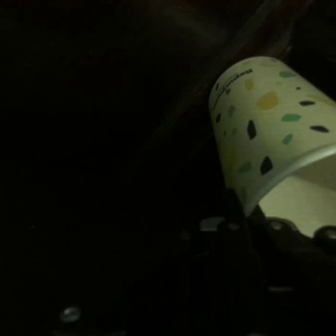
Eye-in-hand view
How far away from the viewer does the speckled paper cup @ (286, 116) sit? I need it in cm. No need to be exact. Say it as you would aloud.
fifteen centimetres
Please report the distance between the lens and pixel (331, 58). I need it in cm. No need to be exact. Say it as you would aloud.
twenty centimetres
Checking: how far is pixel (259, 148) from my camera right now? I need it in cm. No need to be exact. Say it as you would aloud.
fifteen centimetres
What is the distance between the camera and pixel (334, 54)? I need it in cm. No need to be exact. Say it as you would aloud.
twenty centimetres
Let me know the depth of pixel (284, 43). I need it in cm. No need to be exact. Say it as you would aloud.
twenty-three centimetres
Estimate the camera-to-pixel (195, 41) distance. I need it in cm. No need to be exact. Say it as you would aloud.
twenty-two centimetres
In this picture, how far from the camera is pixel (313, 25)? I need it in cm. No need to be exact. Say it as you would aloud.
twenty-one centimetres
